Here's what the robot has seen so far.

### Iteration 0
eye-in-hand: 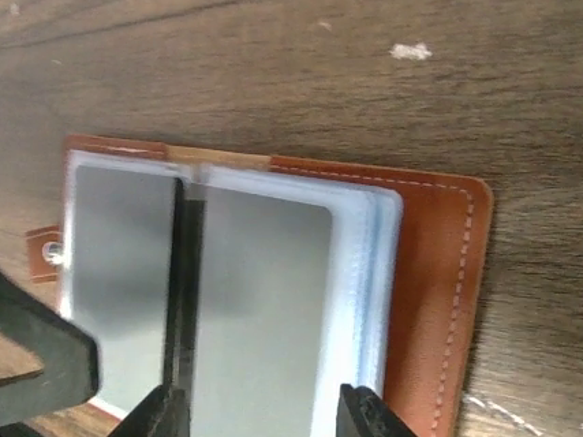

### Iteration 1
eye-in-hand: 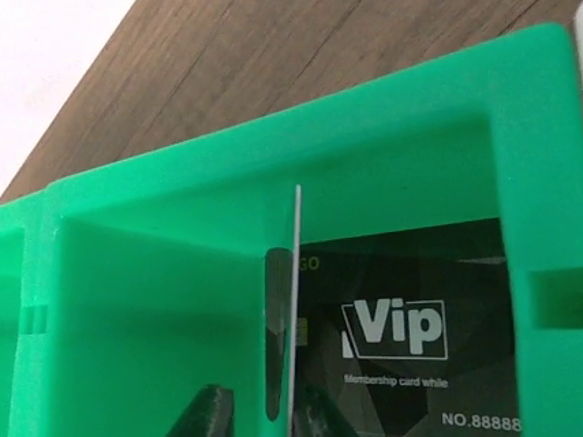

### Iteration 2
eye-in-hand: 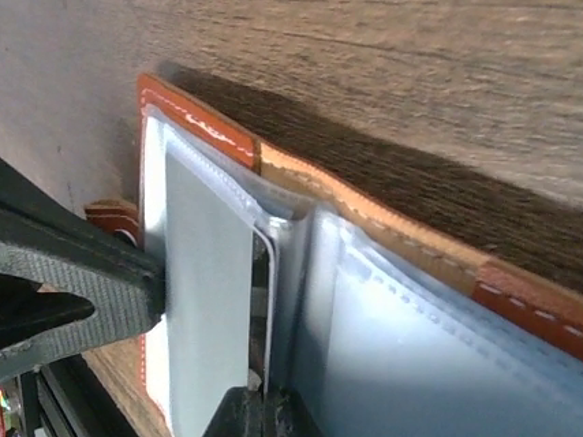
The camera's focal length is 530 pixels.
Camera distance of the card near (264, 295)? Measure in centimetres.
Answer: That's 9.0 centimeters.
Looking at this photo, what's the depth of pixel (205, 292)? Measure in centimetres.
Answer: Depth: 11.3 centimeters.
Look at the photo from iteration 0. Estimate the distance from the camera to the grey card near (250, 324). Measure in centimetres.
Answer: Maybe 14.7 centimeters.
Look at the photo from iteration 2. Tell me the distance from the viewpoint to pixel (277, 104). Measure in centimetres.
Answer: Roughly 10.1 centimeters from the viewpoint.
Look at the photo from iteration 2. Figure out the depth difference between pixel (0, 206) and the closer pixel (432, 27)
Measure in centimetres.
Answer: Roughly 5.8 centimeters farther from the camera.
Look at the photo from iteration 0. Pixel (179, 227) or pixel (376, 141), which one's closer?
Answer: Pixel (376, 141).
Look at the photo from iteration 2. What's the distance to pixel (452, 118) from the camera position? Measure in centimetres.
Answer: The depth is 7.4 centimeters.
